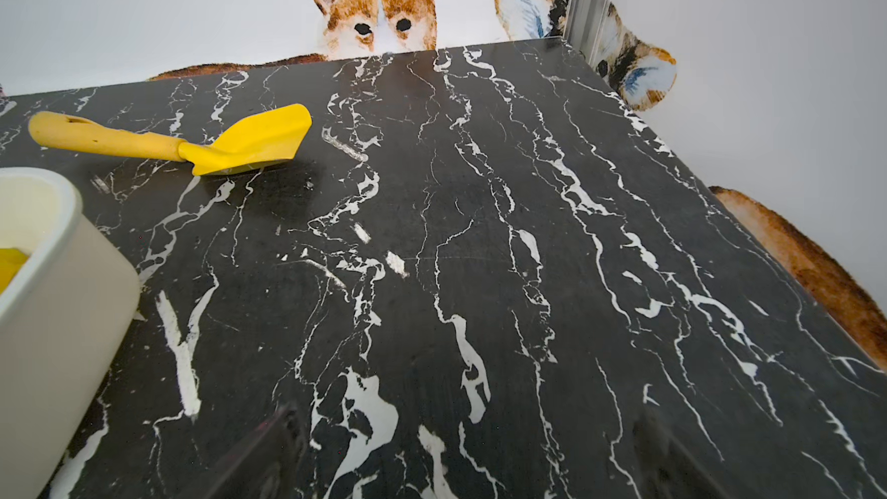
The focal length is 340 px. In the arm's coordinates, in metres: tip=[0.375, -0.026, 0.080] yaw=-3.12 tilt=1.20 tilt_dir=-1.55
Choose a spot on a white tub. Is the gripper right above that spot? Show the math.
White tub: at (68, 299)
Spot straight below the gripper: (469, 469)
Offset right in the image ≈ -0.169 m
Offset up in the image ≈ 0.048 m
Image right, in the arm's axes = (cos(yaw), sin(yaw)) = (cos(-3.12), sin(-3.12)) = (-1.000, -0.022)
Image up, in the arm's axes = (-sin(yaw), cos(yaw)) = (0.022, -1.000)
Move = offset right × image right + offset up × image up = -0.169 × (-1.000, -0.022) + 0.048 × (0.022, -1.000) = (0.170, -0.044) m
Target = tip + move = (0.375, -0.026) + (0.170, -0.044) = (0.545, -0.070) m
Distance to move = √(0.170² + (-0.044)²) = 0.176 m
Lined up (within 0.02 m)? 0.176 ≥ 0.02, so no
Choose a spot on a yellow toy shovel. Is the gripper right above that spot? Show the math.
Yellow toy shovel: at (263, 140)
Spot straight below the gripper: (469, 469)
Offset right in the image ≈ -0.157 m
Offset up in the image ≈ 0.191 m
Image right, in the arm's axes = (cos(yaw), sin(yaw)) = (cos(-3.12), sin(-3.12)) = (-1.000, -0.022)
Image up, in the arm's axes = (-sin(yaw), cos(yaw)) = (0.022, -1.000)
Move = offset right × image right + offset up × image up = -0.157 × (-1.000, -0.022) + 0.191 × (0.022, -1.000) = (0.161, -0.188) m
Target = tip + move = (0.375, -0.026) + (0.161, -0.188) = (0.536, -0.214) m
Distance to move = √(0.161² + (-0.188)²) = 0.248 m
Lined up (within 0.02 m)? 0.248 ≥ 0.02, so no
